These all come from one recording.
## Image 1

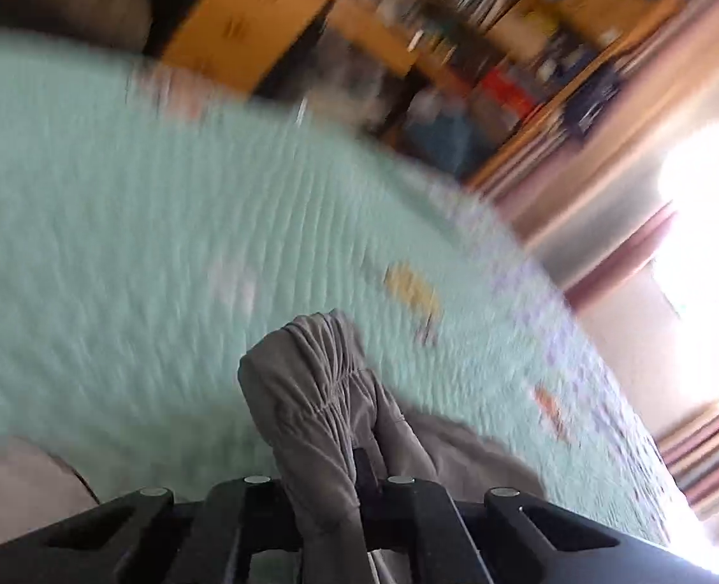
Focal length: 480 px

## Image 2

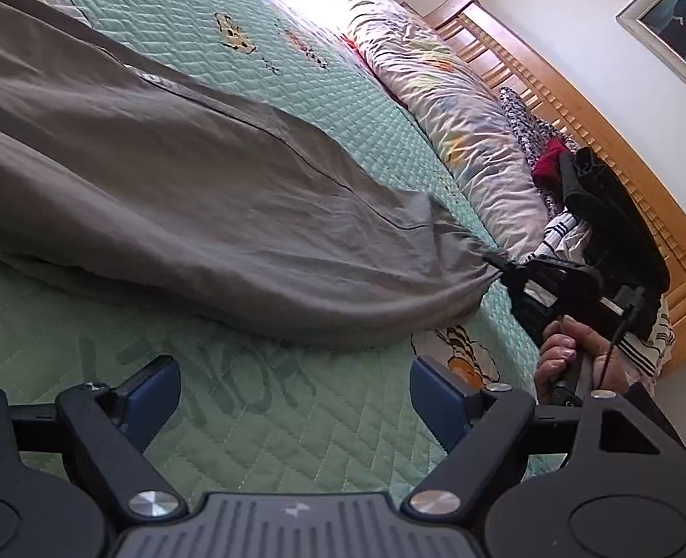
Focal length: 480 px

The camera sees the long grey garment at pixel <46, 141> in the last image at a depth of 0.5 ft.
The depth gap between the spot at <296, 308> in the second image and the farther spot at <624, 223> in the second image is 2.1 ft.
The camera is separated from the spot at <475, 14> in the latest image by 5.8 ft.
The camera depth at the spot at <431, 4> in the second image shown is 6.8 ft.
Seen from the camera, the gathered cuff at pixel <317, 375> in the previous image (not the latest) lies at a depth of 0.5 ft.
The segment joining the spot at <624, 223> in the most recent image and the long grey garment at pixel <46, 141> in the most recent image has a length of 3.2 ft.
